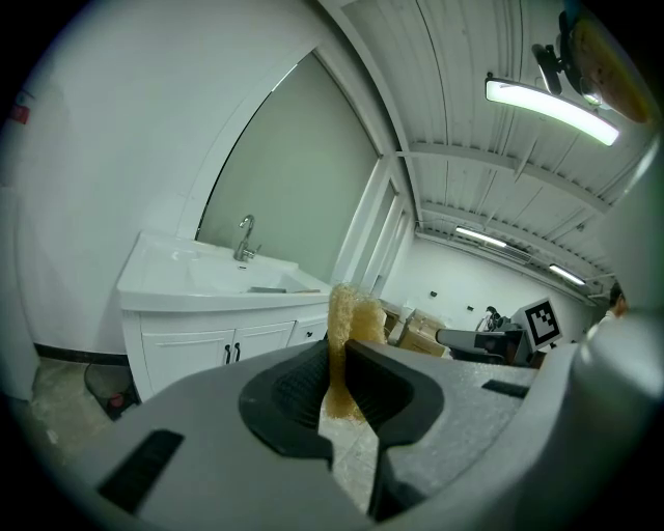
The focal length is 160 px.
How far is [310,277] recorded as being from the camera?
117.6cm

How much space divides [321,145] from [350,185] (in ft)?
2.049

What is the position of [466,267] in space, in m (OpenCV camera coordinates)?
(3.745, 0.064, 3.652)

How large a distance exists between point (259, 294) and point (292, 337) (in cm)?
35.0

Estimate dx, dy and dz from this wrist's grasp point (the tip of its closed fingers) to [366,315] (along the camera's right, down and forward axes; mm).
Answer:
(18, -14, 6)

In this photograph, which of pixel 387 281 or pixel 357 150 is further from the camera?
pixel 387 281

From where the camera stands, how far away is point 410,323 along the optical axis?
2172mm

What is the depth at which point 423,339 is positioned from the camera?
1.673 metres

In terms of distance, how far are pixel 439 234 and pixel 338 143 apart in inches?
157.81

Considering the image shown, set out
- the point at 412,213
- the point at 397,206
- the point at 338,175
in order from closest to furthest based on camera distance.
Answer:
the point at 338,175
the point at 397,206
the point at 412,213

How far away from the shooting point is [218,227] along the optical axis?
33.09 inches

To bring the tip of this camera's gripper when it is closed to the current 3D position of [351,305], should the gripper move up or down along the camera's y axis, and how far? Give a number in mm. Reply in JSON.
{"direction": "up", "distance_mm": 23}

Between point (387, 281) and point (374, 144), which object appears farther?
point (387, 281)

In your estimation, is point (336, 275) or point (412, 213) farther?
point (412, 213)

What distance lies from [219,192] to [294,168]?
1.988 ft

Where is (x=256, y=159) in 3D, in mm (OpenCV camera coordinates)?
(-513, -708, 870)

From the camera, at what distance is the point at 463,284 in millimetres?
3632

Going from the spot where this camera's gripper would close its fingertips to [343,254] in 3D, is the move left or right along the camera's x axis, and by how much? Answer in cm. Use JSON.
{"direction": "right", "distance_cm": 12.9}

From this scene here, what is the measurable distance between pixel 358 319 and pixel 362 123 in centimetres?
226.6

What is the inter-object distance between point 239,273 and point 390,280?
3642mm

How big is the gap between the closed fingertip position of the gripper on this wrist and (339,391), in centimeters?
4.4

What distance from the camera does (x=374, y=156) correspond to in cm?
192.3

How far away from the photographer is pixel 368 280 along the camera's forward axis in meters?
2.943

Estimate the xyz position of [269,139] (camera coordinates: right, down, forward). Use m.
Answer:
(-0.446, -0.871, 0.870)

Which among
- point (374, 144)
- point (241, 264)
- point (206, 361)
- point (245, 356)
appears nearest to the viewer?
point (206, 361)

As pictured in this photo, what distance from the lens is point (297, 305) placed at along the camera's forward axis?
2.229 ft

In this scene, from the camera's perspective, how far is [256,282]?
2.933ft
